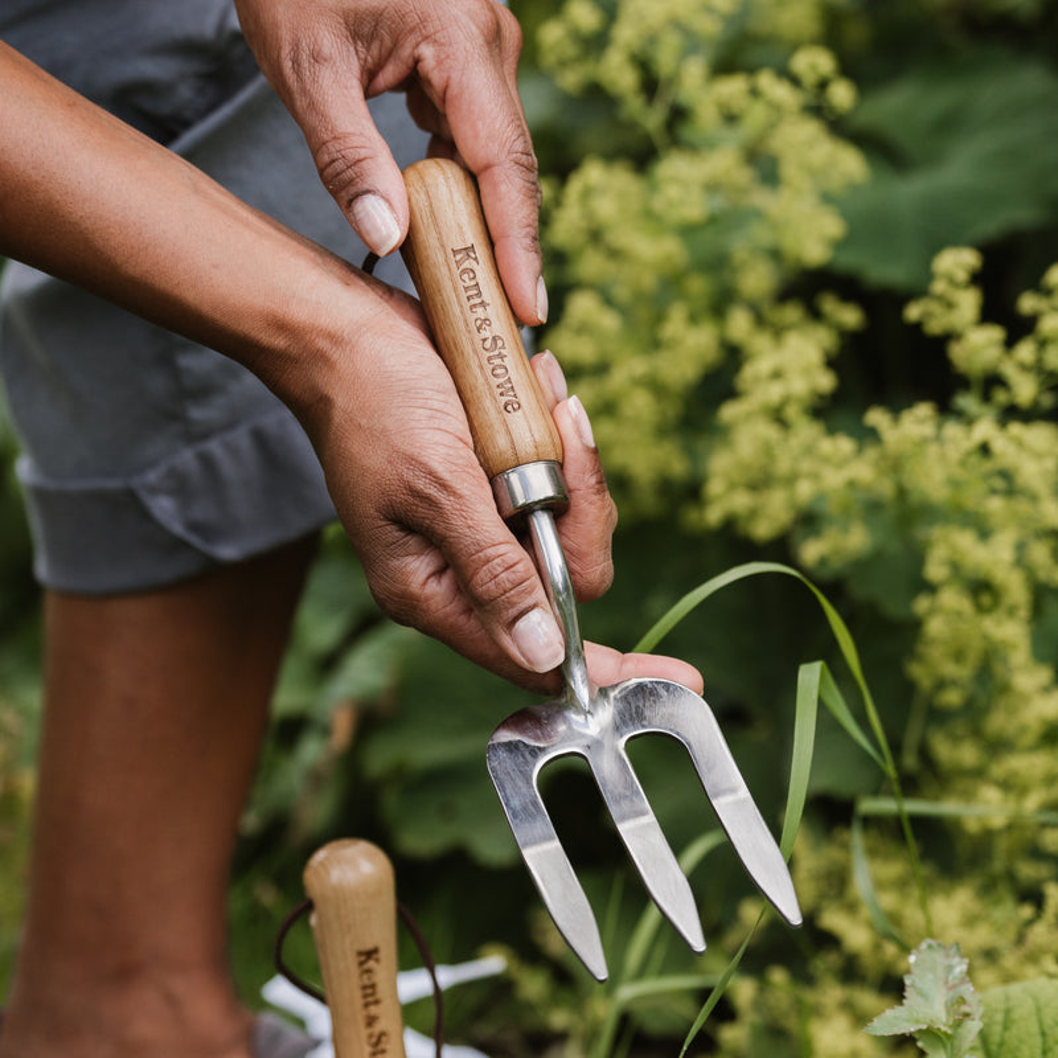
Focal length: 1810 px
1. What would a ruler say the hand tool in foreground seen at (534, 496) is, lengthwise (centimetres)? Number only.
28.0
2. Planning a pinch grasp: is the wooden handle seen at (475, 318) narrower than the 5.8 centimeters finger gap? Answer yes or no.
Yes.
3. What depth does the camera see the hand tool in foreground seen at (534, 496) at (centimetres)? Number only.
60.4
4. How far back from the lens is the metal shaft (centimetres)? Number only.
60.3
